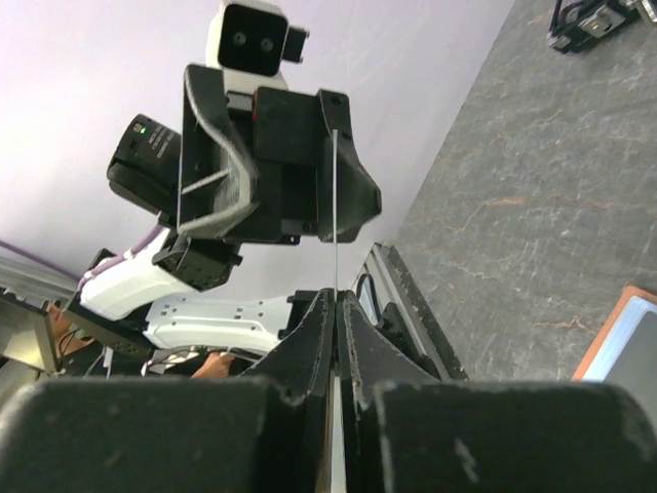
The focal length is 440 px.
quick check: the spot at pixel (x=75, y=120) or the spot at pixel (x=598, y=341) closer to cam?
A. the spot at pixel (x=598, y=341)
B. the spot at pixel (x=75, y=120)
A
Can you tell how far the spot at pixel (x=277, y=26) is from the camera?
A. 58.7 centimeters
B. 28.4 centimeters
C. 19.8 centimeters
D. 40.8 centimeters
B
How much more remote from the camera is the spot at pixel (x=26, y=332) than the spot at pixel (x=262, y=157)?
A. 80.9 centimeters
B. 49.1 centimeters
B
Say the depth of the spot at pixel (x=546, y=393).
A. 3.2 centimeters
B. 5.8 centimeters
A
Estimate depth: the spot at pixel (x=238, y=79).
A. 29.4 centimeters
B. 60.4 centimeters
A
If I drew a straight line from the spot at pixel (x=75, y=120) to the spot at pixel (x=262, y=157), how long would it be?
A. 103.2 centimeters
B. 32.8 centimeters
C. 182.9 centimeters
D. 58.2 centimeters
D
